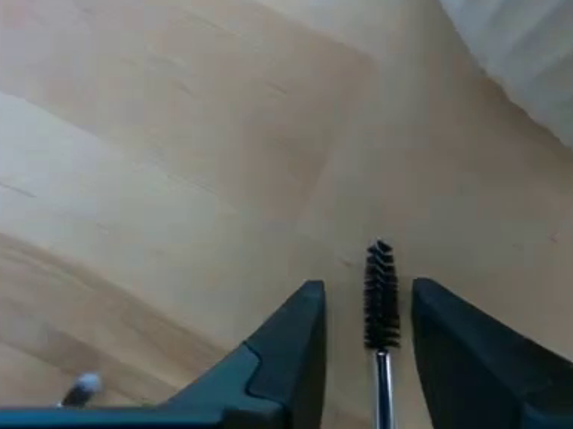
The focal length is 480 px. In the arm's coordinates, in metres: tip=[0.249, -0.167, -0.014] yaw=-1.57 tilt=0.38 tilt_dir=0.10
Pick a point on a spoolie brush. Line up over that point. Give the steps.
Spoolie brush: at (379, 389)
Where the gripper would land: (378, 303)
Gap right in the picture ≈ 0.000 m
Gap up in the picture ≈ -0.019 m
Picture right, in the arm's axes = (cos(yaw), sin(yaw)) = (cos(-1.57), sin(-1.57)) = (0.001, -1.000)
Picture up, in the arm's axes = (-sin(yaw), cos(yaw)) = (1.000, 0.001)
Move = gap right · picture right + gap up · picture up = 0.000 · (0.001, -1.000) + (-0.019) · (1.000, 0.001) = (-0.019, 0.000) m
New position = tip + move = (0.249, -0.167) + (-0.019, 0.000) = (0.230, -0.167) m
Length of the move = √((-0.019)² + 0.000²) = 0.019 m
Lined up before moving (within 0.02 m)? 0.019 < 0.02, so yes
